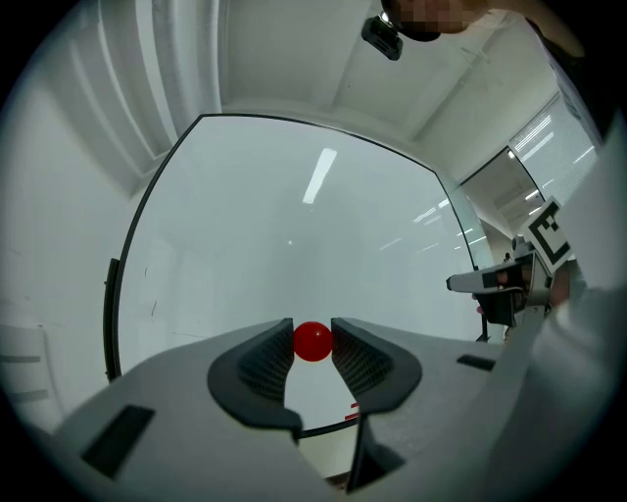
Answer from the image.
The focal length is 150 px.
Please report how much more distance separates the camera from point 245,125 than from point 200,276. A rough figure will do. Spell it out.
seventeen centimetres

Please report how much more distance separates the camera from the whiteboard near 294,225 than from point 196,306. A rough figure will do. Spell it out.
ten centimetres

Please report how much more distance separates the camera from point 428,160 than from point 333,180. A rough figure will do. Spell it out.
one hundred fifty-five centimetres

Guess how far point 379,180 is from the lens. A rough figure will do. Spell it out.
forty-five centimetres

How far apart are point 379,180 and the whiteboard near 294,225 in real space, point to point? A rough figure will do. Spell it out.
thirty-five centimetres

